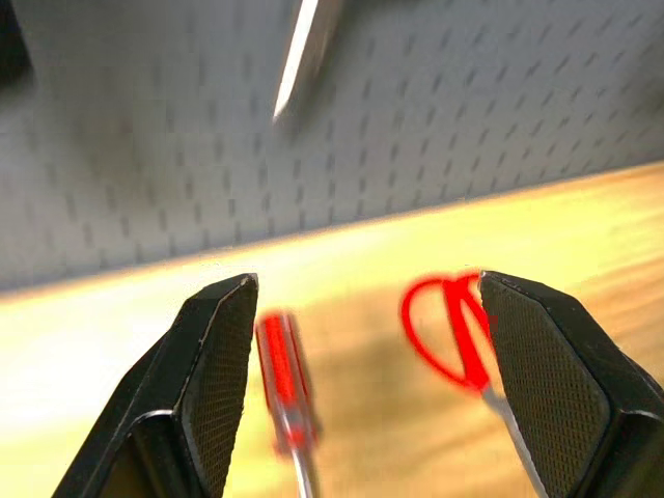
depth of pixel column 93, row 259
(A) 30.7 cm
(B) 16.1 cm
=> A
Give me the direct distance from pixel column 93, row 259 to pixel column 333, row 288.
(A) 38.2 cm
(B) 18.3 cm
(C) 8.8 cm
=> B
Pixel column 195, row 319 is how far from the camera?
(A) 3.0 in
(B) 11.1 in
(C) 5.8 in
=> A
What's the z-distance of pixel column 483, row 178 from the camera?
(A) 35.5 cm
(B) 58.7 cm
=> A
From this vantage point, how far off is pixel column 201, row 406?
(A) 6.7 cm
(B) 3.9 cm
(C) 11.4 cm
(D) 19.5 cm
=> A
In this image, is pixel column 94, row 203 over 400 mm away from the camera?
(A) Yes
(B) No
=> B
